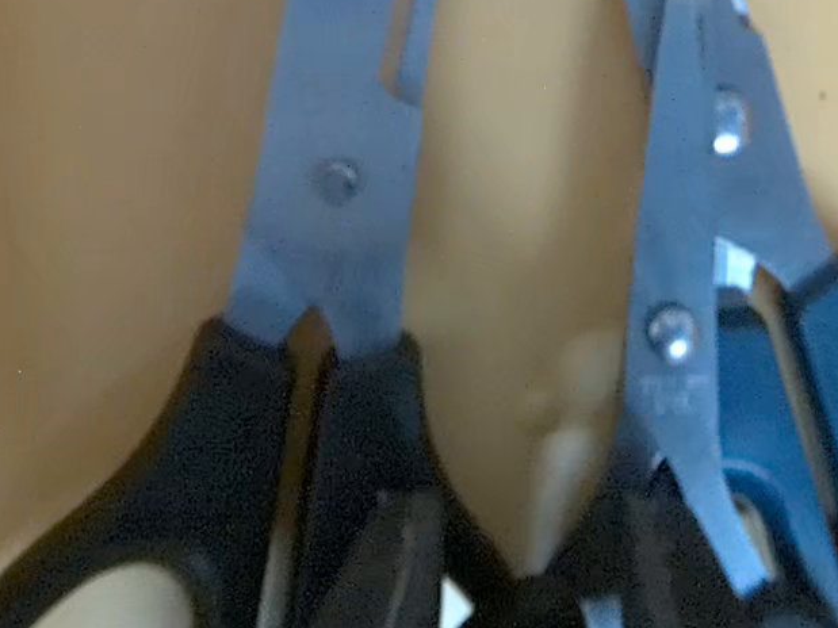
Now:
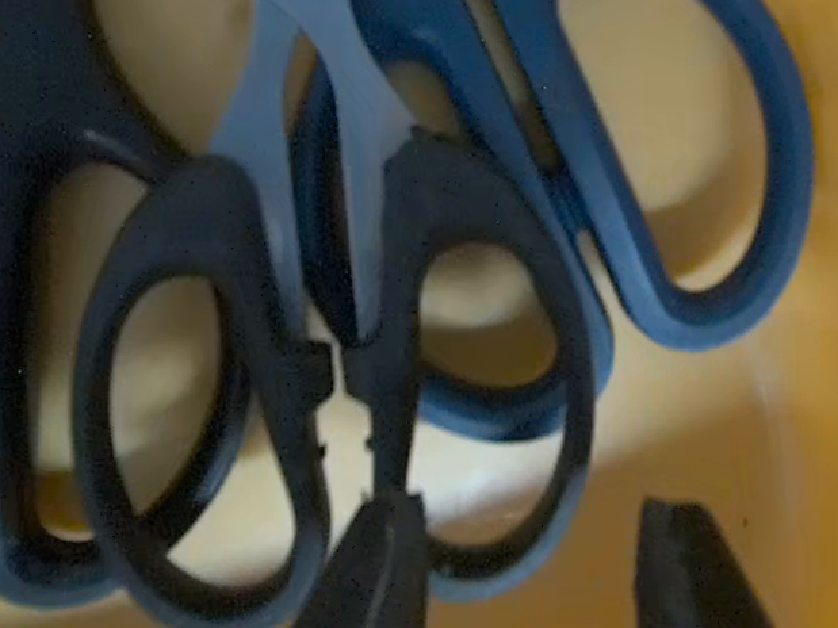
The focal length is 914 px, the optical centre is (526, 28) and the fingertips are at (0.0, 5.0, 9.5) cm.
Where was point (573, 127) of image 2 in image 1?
out of view
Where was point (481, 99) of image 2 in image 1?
[805, 533]
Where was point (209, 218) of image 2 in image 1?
out of view
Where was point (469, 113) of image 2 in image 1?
[792, 549]
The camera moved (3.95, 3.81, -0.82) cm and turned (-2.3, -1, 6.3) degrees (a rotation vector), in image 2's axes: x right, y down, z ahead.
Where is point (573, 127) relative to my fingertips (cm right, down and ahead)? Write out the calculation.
Same point in image 1: out of view, so can't triangulate
Estimated depth ≈ 11.3 cm
Right of the camera = (x - centre x) · depth / focal length = (573 - 526) · 11.3 / 914 = 0.6 cm
Down from the camera = (y - centre y) · depth / focal length = (127 - 28) · 11.3 / 914 = 1.2 cm
From the fingertips = (right, down, depth) - fingertips = (0.6, 1.2, 11.3) - (0.0, 5.0, 9.5) = (0.6, -3.8, 1.8) cm
Would closing now pinch that exact spot? no
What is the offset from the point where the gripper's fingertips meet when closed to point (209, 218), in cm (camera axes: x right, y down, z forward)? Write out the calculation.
Same point in image 1: out of view, so can't triangulate
Estimated depth ≈ 10.1 cm
Right of the camera = (x - centre x) · depth / focal length = (209 - 526) · 10.1 / 914 = -3.5 cm
Down from the camera = (y - centre y) · depth / focal length = (218 - 28) · 10.1 / 914 = 2.1 cm
From the fingertips = (right, down, depth) - fingertips = (-3.5, 2.1, 10.1) - (0.0, 5.0, 9.5) = (-3.5, -2.9, 0.6) cm
Would closing now pinch that exact spot? no
